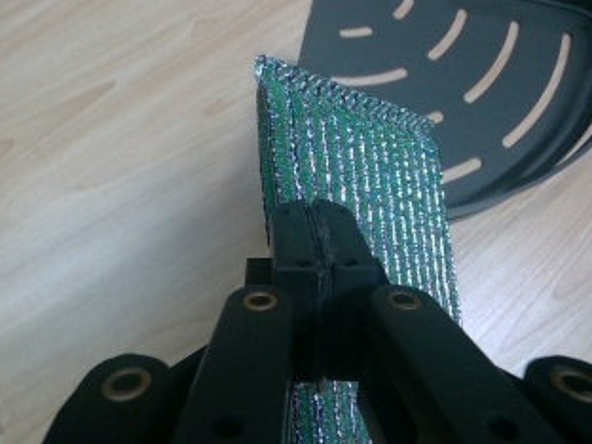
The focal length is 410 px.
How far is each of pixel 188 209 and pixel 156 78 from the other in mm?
95

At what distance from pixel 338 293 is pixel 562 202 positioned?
0.862 feet

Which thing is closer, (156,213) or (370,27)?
(156,213)

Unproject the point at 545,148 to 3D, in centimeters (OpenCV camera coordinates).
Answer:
(16.9, -5.0, 29.0)

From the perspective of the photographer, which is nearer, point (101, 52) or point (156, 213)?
point (156, 213)

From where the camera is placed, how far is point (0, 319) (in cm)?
21.4

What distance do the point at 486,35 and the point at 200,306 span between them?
0.283m

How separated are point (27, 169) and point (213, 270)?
0.426 feet

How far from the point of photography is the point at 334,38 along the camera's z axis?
0.295 metres

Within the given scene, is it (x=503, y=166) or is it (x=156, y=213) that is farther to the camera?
(x=503, y=166)

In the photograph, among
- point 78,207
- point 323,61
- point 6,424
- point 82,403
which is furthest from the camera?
point 323,61

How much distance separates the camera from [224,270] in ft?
0.783

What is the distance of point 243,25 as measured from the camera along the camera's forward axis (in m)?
0.290

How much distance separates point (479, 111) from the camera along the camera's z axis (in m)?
0.293

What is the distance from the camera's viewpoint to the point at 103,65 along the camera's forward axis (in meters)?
0.266

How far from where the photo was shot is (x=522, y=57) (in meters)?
0.312

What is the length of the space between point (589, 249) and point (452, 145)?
109mm

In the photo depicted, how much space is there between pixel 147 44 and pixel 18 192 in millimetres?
129

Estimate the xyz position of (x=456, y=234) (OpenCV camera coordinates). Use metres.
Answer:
(0.100, 0.008, 0.265)

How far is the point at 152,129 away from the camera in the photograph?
258mm

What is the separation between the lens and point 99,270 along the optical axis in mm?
229

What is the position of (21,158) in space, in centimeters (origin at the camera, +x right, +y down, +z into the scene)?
(-16.8, -3.9, 24.1)

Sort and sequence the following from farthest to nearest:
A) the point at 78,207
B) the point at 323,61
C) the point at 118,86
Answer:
the point at 323,61, the point at 118,86, the point at 78,207
